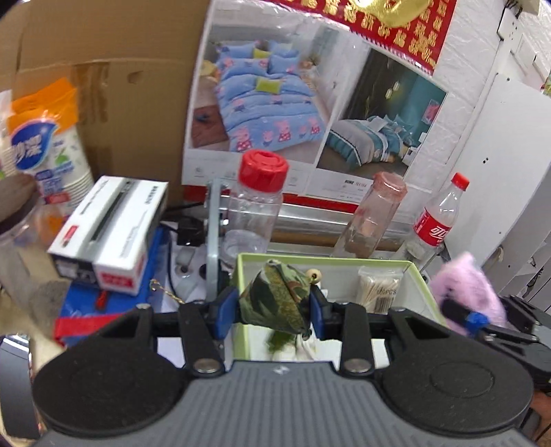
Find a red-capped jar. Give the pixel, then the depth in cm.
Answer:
(256, 202), 29.0 cm

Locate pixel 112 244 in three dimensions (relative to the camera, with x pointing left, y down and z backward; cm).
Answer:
(16.2, 1.5, -20.3)

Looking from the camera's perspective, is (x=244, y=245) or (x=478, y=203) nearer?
(x=244, y=245)

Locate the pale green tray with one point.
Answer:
(418, 275)

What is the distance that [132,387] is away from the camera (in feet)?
0.144

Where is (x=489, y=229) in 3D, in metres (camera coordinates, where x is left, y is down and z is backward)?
(-0.385, 0.000, -0.368)

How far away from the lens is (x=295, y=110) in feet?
1.092

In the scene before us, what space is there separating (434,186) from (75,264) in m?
0.636

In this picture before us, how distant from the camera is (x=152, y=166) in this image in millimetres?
353

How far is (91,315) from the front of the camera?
0.594 feet

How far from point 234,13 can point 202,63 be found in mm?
77

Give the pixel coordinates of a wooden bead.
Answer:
(314, 275)

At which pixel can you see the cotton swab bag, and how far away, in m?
(379, 292), 0.347 m

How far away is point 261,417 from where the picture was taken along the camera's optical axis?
0.139 feet

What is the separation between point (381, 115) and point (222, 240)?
0.310 m

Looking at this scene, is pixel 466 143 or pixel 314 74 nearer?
pixel 314 74

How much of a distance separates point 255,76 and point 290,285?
0.907 ft

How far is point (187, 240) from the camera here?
38.5 centimetres

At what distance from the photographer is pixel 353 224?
37.1cm

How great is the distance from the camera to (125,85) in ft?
0.850

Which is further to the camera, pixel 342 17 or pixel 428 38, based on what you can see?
pixel 428 38

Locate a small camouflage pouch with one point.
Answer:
[275, 299]
